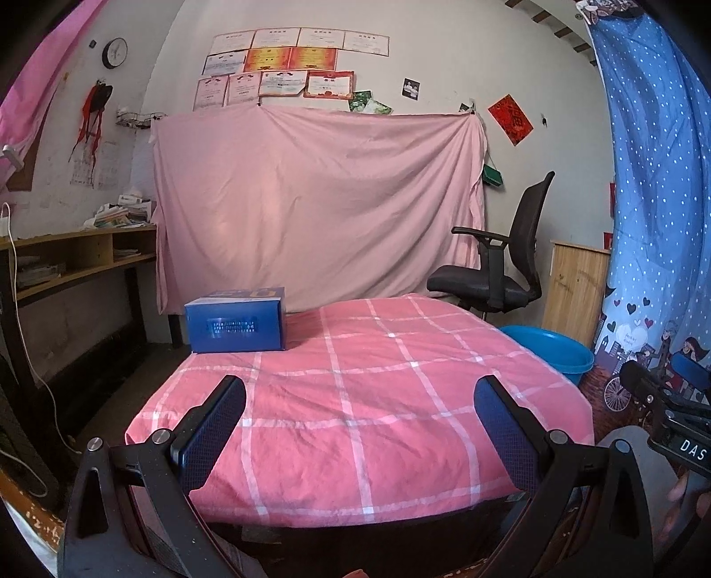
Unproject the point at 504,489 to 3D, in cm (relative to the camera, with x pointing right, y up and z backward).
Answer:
(14.3, -18.5, -18.9)

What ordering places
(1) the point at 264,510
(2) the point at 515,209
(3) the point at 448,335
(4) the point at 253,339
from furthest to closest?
(2) the point at 515,209 > (3) the point at 448,335 > (4) the point at 253,339 > (1) the point at 264,510

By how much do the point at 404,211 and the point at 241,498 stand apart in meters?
1.426

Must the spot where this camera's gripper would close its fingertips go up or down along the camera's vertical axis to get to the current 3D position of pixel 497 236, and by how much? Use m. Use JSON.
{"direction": "up", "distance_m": 0.244}

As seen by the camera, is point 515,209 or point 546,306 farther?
point 515,209

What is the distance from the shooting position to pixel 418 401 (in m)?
0.286

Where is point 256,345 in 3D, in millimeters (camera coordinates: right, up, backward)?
(-144, -64, -364)

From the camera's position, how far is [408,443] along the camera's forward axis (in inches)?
8.84

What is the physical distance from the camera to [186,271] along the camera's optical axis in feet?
3.981

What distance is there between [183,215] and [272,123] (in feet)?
2.181

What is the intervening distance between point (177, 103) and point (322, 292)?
58.11 inches

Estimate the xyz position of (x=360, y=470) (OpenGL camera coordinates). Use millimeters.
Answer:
(2, -148, -204)

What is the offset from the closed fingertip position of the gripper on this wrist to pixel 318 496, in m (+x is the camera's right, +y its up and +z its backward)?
(-0.034, -0.135, -0.058)

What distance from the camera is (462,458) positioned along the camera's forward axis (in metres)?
0.207

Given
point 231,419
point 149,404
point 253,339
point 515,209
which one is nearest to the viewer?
point 231,419

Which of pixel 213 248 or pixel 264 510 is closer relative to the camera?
pixel 264 510

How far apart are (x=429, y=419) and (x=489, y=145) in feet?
5.773

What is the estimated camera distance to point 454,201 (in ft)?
4.596

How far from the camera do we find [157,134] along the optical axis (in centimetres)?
97.8

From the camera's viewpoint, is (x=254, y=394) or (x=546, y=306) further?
(x=546, y=306)

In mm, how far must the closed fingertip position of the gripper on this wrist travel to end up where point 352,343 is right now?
287

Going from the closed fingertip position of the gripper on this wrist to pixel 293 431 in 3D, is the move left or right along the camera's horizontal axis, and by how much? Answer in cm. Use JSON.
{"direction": "left", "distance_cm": 6.0}

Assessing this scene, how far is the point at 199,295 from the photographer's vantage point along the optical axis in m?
1.273

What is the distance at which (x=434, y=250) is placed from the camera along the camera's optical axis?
145.2cm

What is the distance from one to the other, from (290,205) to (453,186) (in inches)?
35.30

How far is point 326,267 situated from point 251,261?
39.0 cm

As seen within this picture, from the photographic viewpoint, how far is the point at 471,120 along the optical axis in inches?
50.87
